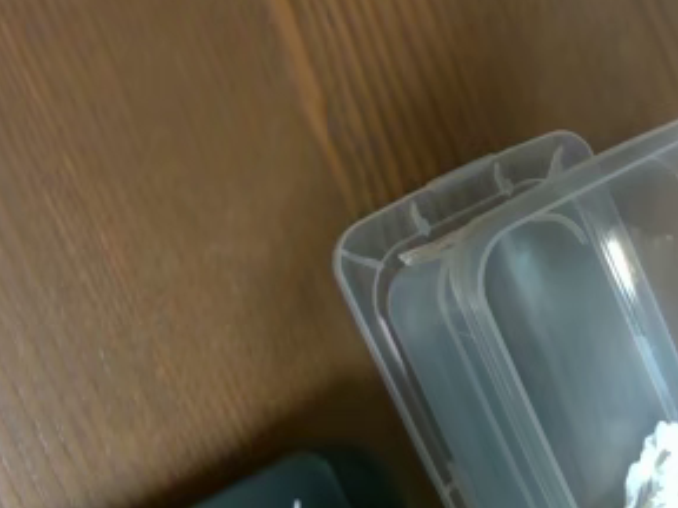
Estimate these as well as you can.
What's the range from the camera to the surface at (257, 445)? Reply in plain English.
In camera coordinates, the surface at (257, 445) has a depth of 30.9 cm.

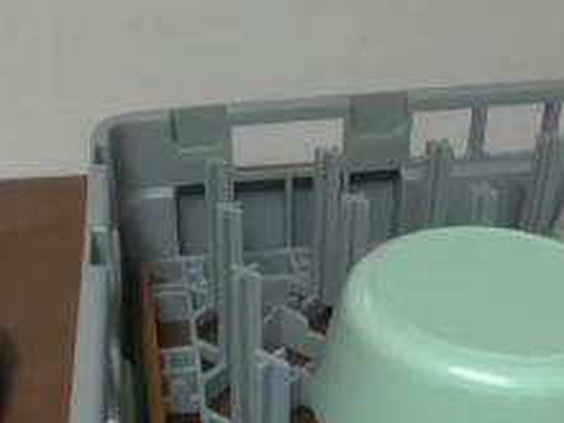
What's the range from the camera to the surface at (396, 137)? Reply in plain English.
In camera coordinates, the surface at (396, 137) has a depth of 46.7 cm.

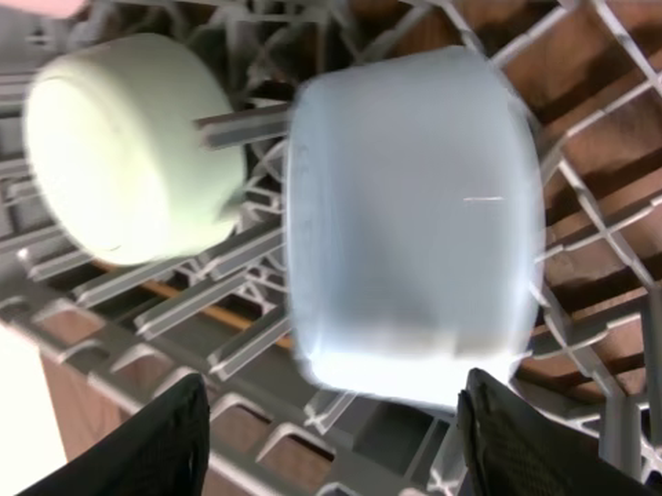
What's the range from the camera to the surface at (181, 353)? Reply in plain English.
In camera coordinates, the surface at (181, 353) has a depth of 28.7 cm.

